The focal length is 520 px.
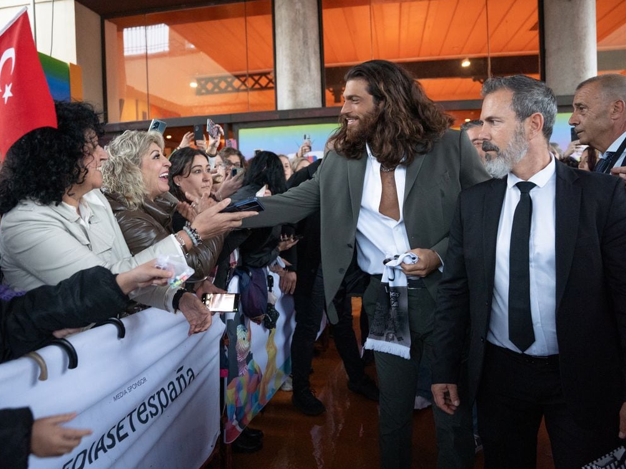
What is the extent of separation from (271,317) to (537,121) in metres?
2.48

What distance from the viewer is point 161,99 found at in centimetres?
1178

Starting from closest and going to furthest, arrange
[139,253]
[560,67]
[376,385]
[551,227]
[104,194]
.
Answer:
[551,227] → [139,253] → [104,194] → [376,385] → [560,67]

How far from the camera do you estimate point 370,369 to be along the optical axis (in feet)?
17.3

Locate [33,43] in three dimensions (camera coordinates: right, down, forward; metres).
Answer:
(-1.11, -0.76, 2.08)

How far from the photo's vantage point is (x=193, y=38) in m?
11.6

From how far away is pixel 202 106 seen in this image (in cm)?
1143

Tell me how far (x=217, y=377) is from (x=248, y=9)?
1011 centimetres

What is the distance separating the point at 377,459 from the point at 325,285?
4.96ft

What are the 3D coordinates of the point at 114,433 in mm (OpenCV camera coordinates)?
(-706, 709, 1860)

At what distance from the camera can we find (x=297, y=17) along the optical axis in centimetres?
1028

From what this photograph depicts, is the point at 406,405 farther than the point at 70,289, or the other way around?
the point at 406,405

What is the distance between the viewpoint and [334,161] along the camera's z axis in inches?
108

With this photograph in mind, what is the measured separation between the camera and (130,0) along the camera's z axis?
37.9ft

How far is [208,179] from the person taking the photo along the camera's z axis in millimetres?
4133

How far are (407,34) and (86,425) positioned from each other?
10.5m

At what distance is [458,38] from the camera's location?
10528 millimetres

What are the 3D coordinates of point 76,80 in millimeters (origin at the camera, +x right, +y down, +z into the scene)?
(-3825, -2489, 8465)

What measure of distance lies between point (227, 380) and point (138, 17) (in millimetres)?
11156

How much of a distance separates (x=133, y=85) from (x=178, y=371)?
11.1 m

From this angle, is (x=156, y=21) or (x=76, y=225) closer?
(x=76, y=225)

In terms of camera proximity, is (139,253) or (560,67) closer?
(139,253)

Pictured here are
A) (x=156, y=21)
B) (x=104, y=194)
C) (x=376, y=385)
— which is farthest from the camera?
(x=156, y=21)
